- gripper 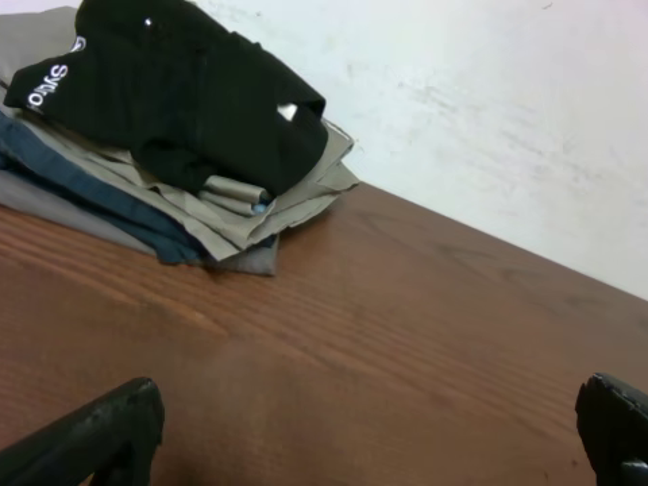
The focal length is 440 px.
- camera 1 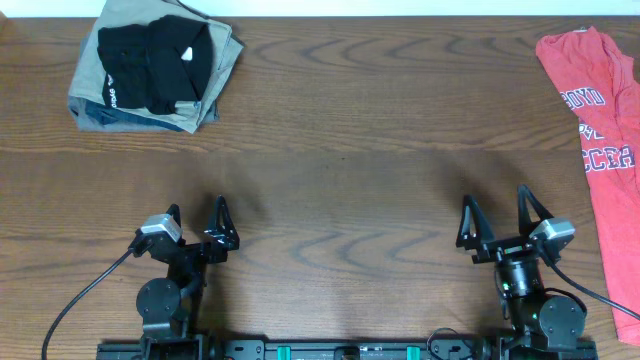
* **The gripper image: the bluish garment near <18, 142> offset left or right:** left 24.0 centimeters
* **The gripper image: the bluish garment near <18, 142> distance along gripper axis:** 22.4 centimeters
